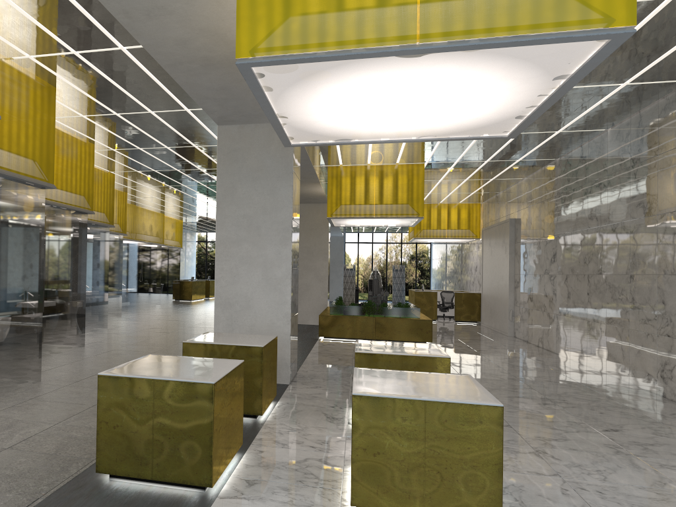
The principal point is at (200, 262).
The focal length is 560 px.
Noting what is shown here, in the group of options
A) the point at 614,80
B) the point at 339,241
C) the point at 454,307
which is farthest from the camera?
the point at 339,241

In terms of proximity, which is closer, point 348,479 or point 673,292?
point 348,479

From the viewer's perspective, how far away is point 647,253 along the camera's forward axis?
11.7 metres

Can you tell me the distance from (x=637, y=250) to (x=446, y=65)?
10228 millimetres

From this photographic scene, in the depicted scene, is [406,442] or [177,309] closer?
[406,442]

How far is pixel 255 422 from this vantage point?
8524mm

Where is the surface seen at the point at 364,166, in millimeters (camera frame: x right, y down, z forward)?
(5452, -3172, 18733)

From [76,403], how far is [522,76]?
25.6ft

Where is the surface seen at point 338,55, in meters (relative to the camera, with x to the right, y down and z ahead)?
(1.18, -1.76, 4.80)

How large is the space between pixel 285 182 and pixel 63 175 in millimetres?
6265

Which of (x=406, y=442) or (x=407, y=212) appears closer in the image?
(x=406, y=442)

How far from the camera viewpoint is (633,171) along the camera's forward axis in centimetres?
1235

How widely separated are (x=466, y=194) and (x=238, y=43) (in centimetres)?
2284

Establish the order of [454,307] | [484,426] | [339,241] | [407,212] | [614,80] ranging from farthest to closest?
[339,241] > [454,307] > [407,212] > [614,80] > [484,426]

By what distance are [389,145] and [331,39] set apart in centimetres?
1182

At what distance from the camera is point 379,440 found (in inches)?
205

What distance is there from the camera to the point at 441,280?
1625 inches

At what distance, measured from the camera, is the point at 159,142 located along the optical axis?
16144 millimetres

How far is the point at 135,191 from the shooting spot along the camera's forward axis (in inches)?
1028

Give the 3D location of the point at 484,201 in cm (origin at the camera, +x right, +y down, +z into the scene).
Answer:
(1353, -291, 2684)

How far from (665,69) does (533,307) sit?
11368 mm

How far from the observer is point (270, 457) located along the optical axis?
22.7 ft

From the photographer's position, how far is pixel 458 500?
16.5ft
